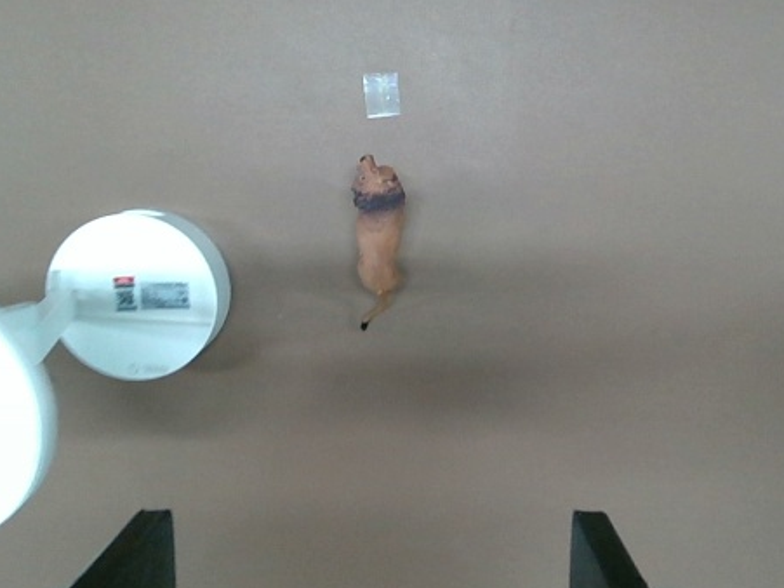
- Given the gripper's current pointing direction, how far ahead of the fingertips is the small shiny square marker at x=379, y=86 in millimetres? Number only.
= 322
- Vertically, in the gripper's view, how far is the small shiny square marker at x=379, y=86 from the jaws' center line in millimetres?
= 164 up
